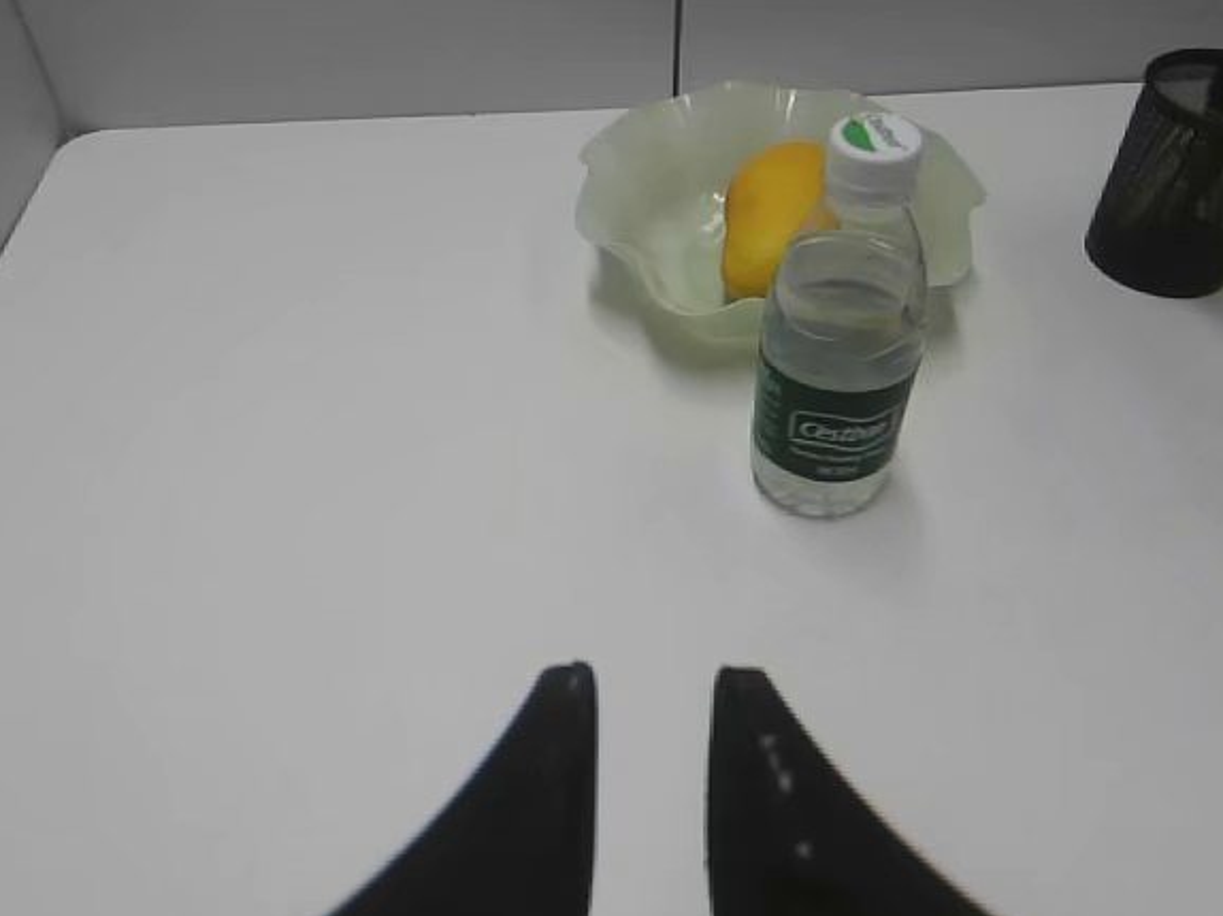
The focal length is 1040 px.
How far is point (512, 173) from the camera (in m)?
0.648
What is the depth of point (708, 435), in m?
0.496
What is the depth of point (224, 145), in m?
0.669
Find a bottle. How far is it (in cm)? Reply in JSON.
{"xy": [844, 320], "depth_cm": 38.5}
